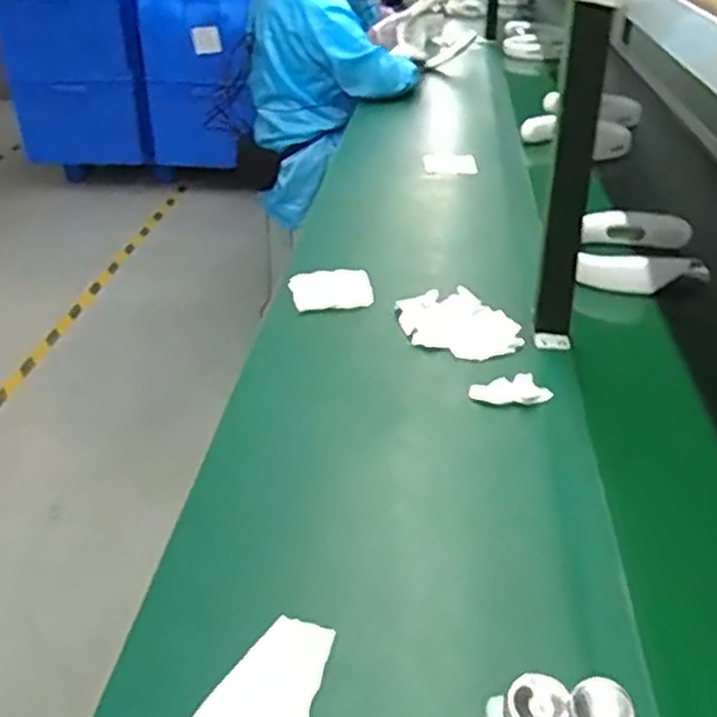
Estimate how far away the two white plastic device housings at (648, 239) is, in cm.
118.3
